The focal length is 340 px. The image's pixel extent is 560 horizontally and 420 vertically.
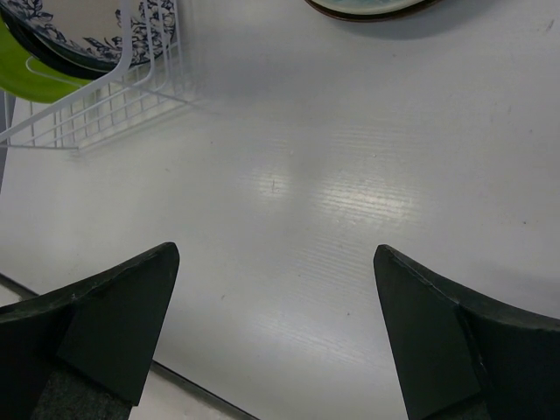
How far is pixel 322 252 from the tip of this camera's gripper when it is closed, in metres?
0.191

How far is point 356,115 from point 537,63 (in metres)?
0.145

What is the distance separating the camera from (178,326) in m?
0.415

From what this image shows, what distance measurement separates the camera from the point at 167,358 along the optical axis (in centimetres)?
42.0

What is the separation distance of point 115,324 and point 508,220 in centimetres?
27.8

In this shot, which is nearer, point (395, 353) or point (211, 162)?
point (395, 353)

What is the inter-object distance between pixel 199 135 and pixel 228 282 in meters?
0.181

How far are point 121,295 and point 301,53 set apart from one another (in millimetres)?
327

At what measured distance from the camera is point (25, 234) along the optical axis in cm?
59.9

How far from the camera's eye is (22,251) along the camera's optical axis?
59.9 cm

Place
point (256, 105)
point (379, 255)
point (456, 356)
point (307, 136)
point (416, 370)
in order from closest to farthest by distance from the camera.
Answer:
point (456, 356), point (416, 370), point (379, 255), point (307, 136), point (256, 105)

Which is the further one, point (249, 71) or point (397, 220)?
point (249, 71)

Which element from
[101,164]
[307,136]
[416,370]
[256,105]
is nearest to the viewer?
[416,370]

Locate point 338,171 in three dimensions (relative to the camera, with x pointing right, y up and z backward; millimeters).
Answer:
(49, 34, -333)

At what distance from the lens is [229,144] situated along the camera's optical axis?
15.64 inches

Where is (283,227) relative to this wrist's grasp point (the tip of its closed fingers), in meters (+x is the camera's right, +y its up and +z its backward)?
(0.002, -0.002, -0.207)

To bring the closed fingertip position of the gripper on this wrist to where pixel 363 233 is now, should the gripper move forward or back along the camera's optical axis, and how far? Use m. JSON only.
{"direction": "forward", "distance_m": 0.168}

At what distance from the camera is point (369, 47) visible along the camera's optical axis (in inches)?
12.84

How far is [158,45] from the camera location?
0.409 m

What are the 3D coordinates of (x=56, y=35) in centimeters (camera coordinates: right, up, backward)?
(-21.8, 16.2, -31.9)

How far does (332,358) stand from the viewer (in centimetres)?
32.3

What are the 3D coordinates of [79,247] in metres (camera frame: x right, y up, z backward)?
(-0.320, -0.061, -0.521)

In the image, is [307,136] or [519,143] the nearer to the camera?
[519,143]

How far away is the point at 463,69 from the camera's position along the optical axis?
28.6 cm

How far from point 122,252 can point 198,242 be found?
14.0 centimetres

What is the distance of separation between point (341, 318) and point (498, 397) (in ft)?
0.873

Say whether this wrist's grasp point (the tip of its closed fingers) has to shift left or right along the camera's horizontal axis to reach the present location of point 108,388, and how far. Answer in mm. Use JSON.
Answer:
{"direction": "left", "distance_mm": 44}
